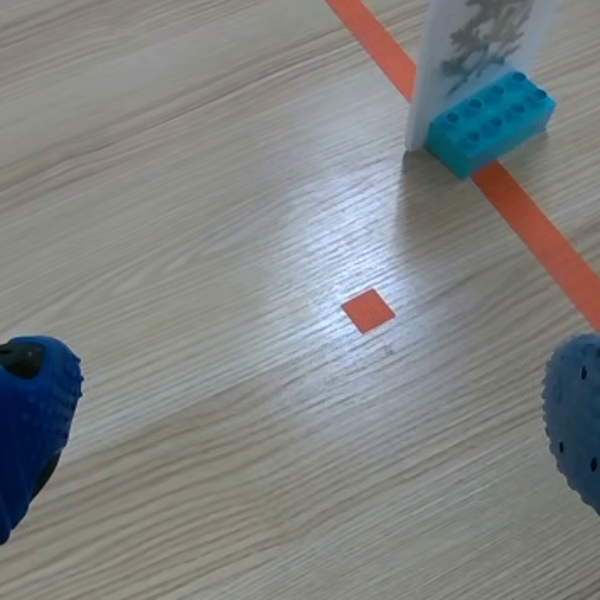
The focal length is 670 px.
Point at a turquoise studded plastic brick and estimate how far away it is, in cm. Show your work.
Location: (511, 110)
Endpoints: (439, 156), (543, 89)
Span in the image = sqrt((543 - 439)**2 + (156 - 89)**2) = 124 px
Real span ~ 6.7 cm
Depth = focal length * real span / span in the image = 670 * 6.7 / 124 = 36.2 cm
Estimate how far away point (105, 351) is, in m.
0.339
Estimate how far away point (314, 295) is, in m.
0.342
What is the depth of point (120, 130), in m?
0.402
